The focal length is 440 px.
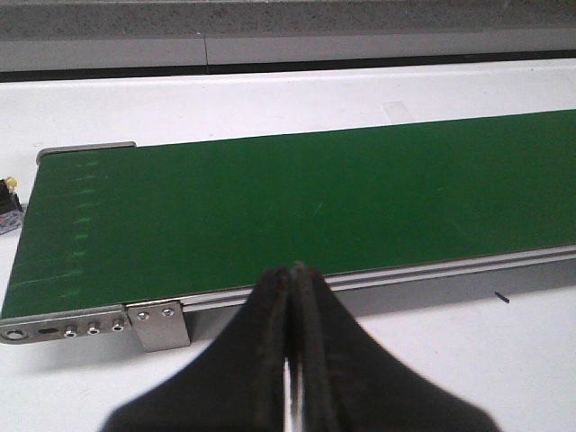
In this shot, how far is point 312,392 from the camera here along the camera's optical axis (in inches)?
2.84

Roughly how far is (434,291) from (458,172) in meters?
0.104

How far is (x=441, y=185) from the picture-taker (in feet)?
1.208

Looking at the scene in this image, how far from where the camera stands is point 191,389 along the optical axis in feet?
0.215

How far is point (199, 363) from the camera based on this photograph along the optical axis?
0.073 metres

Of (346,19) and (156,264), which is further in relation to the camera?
(346,19)

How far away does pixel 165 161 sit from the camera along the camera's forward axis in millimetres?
371

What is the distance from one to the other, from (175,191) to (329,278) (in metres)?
0.140

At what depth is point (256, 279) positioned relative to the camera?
301mm

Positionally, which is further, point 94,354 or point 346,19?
point 346,19

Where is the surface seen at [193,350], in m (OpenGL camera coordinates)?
(-0.072, -0.117, -0.337)

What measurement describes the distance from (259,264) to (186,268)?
50 mm

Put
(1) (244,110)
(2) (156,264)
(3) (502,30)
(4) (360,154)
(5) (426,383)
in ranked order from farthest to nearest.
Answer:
1. (3) (502,30)
2. (1) (244,110)
3. (4) (360,154)
4. (2) (156,264)
5. (5) (426,383)

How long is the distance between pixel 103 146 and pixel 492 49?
0.532 m

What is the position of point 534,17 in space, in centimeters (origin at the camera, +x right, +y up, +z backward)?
(31.6, 23.0, -57.2)

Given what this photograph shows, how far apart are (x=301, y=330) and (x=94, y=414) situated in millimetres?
281

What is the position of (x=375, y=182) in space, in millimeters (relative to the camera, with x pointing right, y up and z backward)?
(72, 12, -367)

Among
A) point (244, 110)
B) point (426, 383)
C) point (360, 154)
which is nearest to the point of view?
point (426, 383)

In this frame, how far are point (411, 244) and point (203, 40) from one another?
370mm

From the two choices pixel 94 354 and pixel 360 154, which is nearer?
pixel 94 354

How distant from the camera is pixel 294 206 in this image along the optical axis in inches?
13.59

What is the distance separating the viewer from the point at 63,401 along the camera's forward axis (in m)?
0.309

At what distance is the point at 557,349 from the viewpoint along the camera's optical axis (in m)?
0.353
